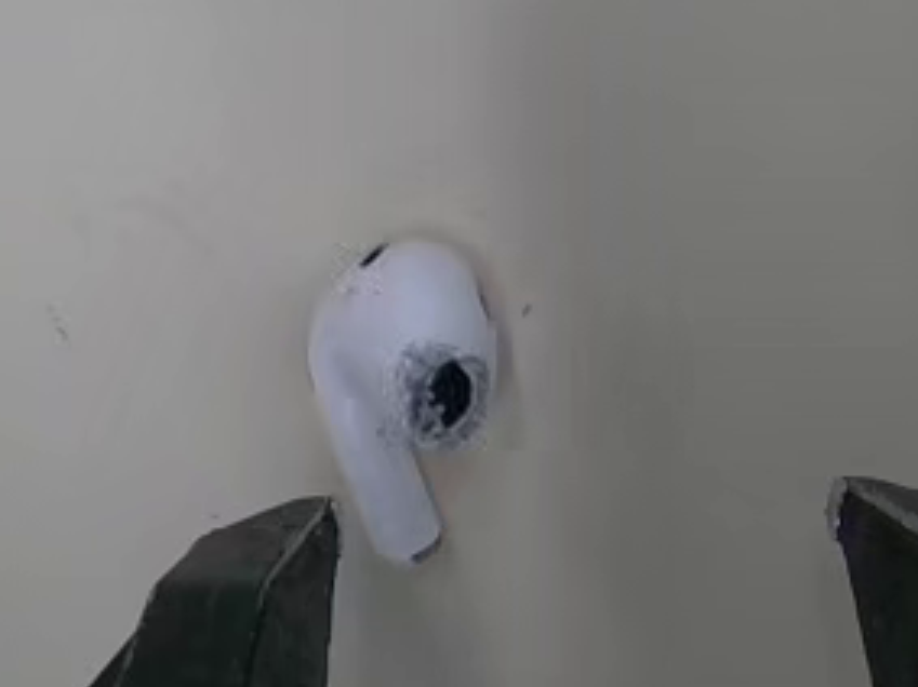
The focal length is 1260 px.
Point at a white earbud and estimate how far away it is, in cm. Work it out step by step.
Position in the image: (403, 341)
Endpoints: (402, 241), (402, 562)
Size in pixels = 562 − 241 = 321 px
Physical size ≈ 3.1 cm
Distance from the camera = focal length × physical size / size in pixels = 1260 × 3.1 / 321 = 12.2 cm
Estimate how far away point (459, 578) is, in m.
0.122
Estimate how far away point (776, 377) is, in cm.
11.6
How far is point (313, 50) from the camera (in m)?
0.108
